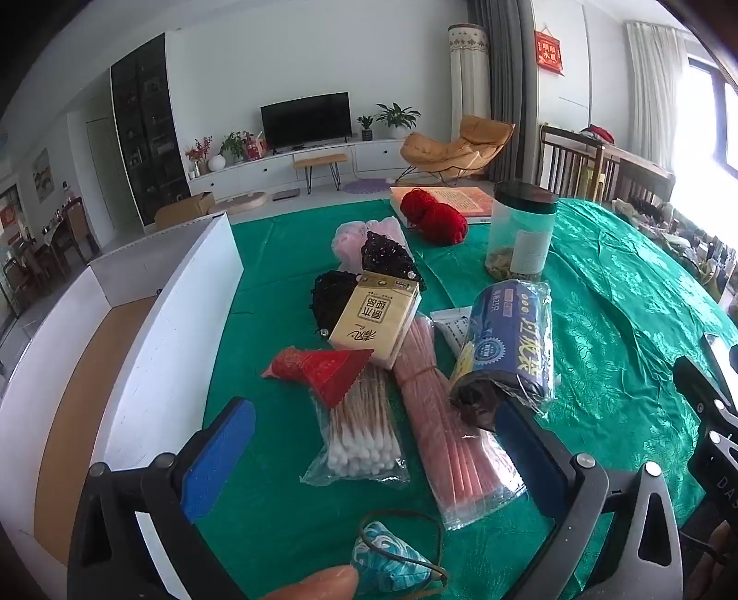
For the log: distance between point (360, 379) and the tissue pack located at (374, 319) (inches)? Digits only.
1.9

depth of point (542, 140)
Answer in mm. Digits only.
1777

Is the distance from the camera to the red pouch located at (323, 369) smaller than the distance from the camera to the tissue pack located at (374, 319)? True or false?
True

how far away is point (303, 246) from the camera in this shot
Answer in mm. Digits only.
444

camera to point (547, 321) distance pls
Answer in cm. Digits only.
18.5

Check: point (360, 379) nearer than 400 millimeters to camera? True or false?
True

